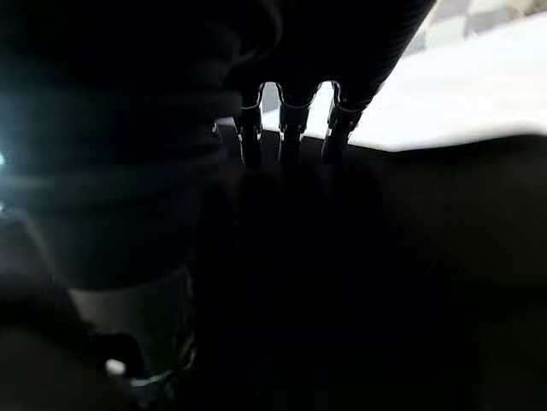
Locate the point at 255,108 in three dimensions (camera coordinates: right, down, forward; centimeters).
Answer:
(-0.5, -4.4, 10.6)

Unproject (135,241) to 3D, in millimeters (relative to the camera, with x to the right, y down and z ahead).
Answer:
(-29, 6, 58)

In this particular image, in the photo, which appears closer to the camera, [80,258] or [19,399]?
[80,258]

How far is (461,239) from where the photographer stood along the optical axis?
0.126 metres

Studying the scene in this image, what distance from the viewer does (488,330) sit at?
11.1cm

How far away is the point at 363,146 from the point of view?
14.5cm

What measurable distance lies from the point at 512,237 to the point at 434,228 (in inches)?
1.44

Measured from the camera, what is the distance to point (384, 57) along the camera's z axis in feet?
0.238

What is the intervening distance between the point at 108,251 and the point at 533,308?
0.166 meters

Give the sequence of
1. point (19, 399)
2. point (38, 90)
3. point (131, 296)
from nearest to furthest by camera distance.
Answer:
point (38, 90)
point (131, 296)
point (19, 399)

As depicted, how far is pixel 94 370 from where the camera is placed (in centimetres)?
10.7

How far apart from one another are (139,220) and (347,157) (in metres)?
0.117

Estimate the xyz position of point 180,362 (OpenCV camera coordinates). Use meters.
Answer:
(-0.026, 0.045, 0.078)

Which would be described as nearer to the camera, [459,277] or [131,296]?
[131,296]

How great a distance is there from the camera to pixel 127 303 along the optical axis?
63 millimetres

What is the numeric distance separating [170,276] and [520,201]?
6.65 inches

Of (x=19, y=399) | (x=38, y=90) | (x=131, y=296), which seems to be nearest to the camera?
(x=38, y=90)

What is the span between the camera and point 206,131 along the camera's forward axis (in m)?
0.057

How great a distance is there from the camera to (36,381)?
0.104 m

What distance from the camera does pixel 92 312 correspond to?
0.204ft

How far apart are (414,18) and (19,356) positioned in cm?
18.4

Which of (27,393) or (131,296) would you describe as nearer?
(131,296)

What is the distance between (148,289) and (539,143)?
207 millimetres
